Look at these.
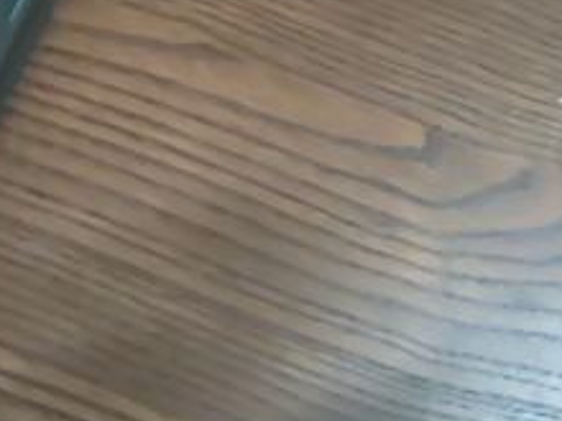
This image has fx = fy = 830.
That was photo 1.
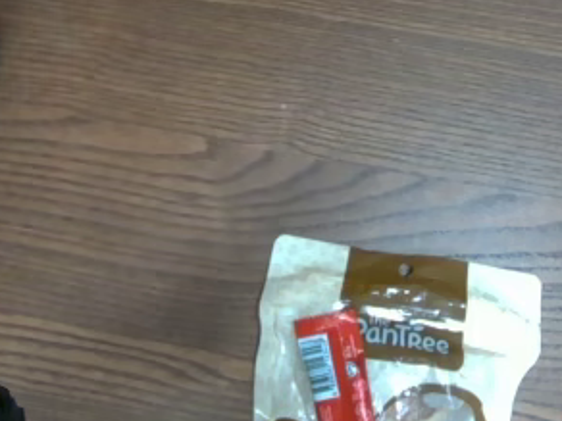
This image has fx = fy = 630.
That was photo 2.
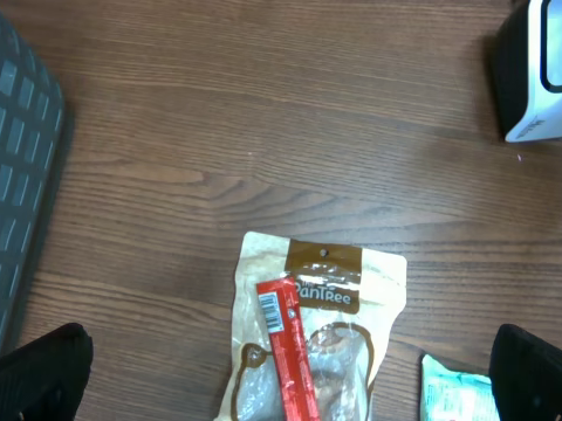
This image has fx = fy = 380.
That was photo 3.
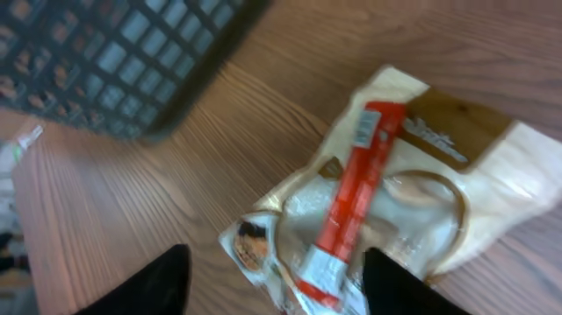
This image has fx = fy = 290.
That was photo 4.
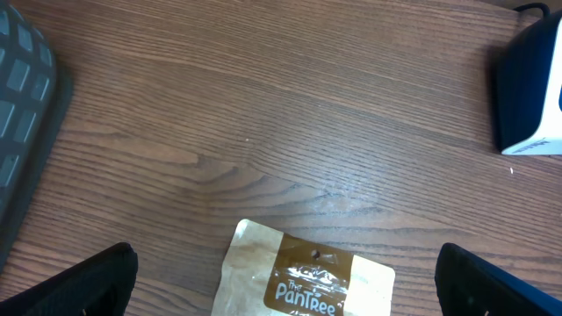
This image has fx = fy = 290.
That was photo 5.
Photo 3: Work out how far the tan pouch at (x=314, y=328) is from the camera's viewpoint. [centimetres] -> roughly 32.4 cm
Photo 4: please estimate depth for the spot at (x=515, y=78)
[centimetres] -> roughly 21.6 cm
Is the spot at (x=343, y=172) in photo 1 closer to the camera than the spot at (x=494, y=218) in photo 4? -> no
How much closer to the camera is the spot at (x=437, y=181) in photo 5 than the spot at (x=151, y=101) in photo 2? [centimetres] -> 10.2 cm
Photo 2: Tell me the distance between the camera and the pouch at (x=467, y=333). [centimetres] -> roughly 33.1 cm
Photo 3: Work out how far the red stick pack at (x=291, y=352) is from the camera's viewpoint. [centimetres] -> roughly 31.4 cm
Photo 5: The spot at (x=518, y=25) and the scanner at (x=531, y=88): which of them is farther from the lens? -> the spot at (x=518, y=25)
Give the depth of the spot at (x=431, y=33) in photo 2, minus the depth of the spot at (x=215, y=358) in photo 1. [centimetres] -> 10.6 cm
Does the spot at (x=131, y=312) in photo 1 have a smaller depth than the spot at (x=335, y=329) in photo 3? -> yes
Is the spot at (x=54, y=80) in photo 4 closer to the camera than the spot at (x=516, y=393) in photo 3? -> no
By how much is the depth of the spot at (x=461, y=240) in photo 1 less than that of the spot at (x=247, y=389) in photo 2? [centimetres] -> 7.7 cm
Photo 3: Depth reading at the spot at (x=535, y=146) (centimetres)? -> roughly 38.2 cm
